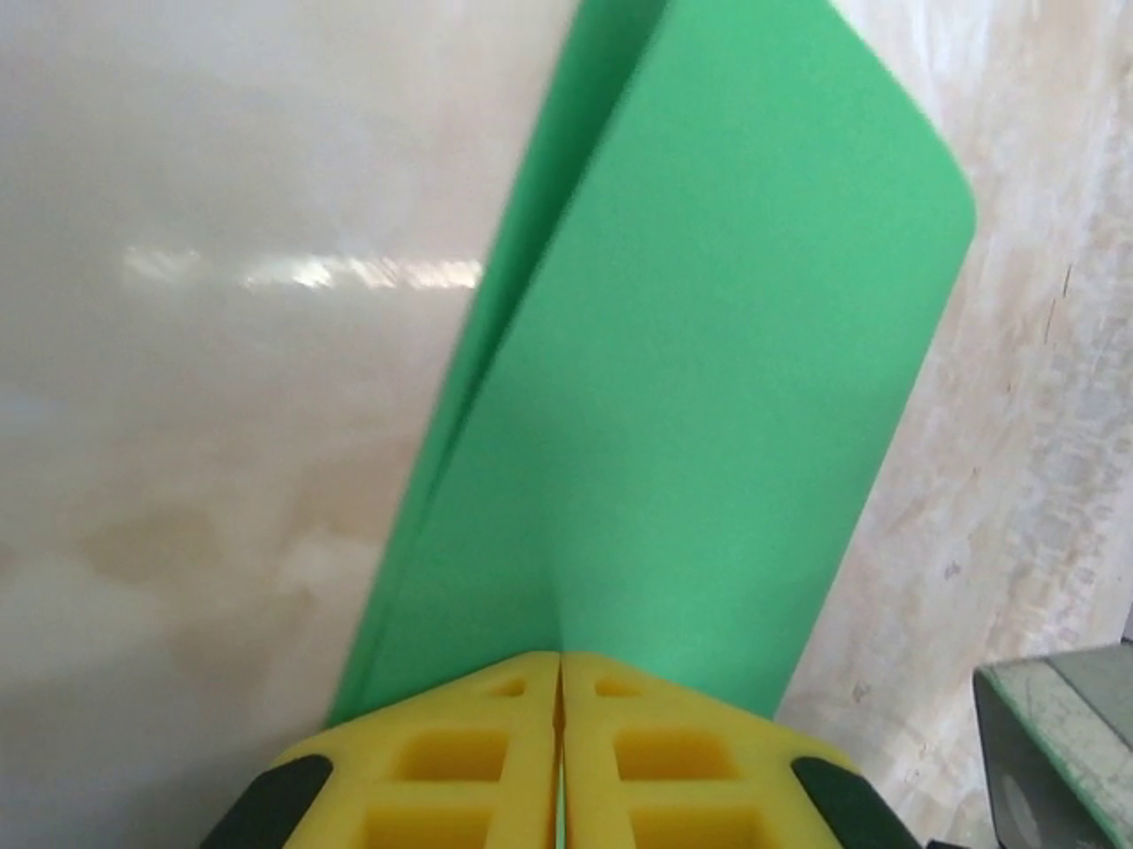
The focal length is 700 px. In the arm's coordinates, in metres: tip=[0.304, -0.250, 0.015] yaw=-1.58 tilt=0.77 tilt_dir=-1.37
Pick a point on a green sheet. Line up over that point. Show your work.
Green sheet: at (733, 239)
Spot straight below the gripper: (553, 679)
Error right in the picture ≈ 0.032 m
Error up in the picture ≈ 0.056 m
Picture right, in the arm's axes = (cos(yaw), sin(yaw)) = (cos(-1.58), sin(-1.58)) = (-0.009, -1.000)
Picture up, in the arm's axes = (-sin(yaw), cos(yaw)) = (1.000, -0.009)
Move = error right × picture right + error up × picture up = 0.032 × (-0.009, -1.000) + 0.056 × (1.000, -0.009) = (0.056, -0.033) m
New position = tip + move = (0.304, -0.250) + (0.056, -0.033) = (0.360, -0.283) m
Distance to move = √(0.056² + (-0.033)²) = 0.065 m
Lined up before the move (within 0.02 m)? 0.065 ≥ 0.02, so no
